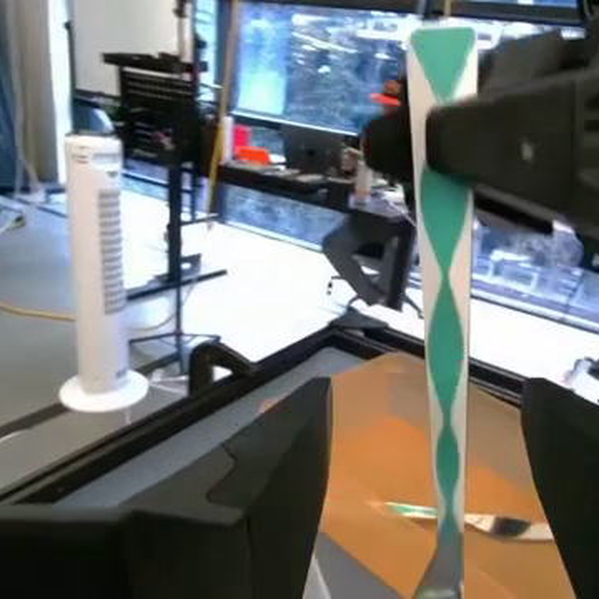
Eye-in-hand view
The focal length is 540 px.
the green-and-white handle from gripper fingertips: 6.9 cm.
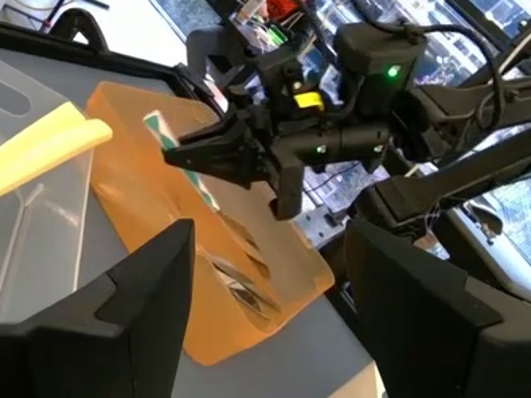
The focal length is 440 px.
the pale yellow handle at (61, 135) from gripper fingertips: 18.3 cm.
